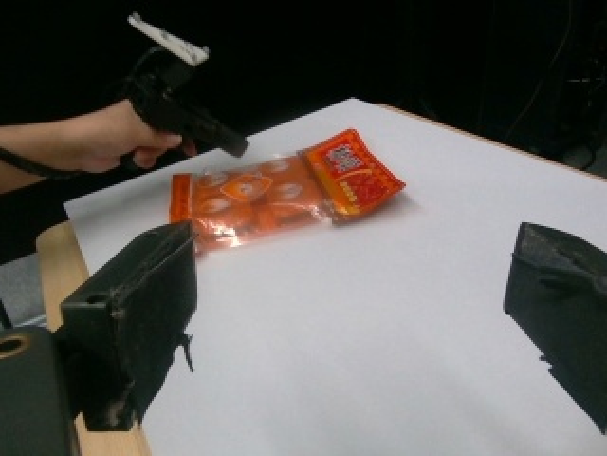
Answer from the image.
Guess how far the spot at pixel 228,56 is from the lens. ~1244 mm
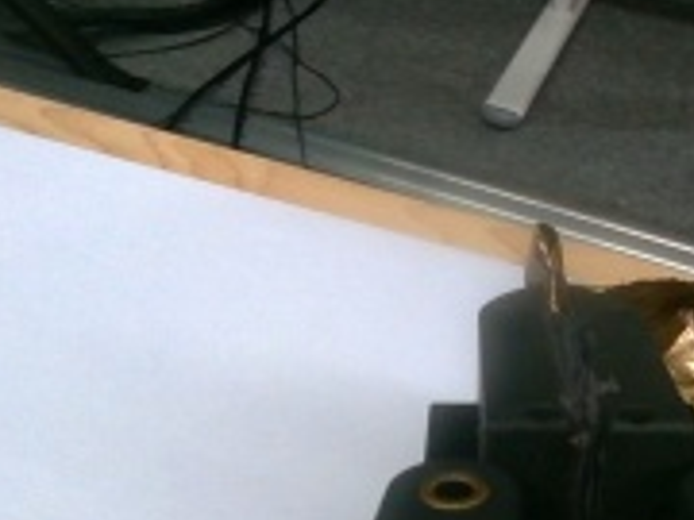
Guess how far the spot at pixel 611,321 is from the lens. ~106 mm
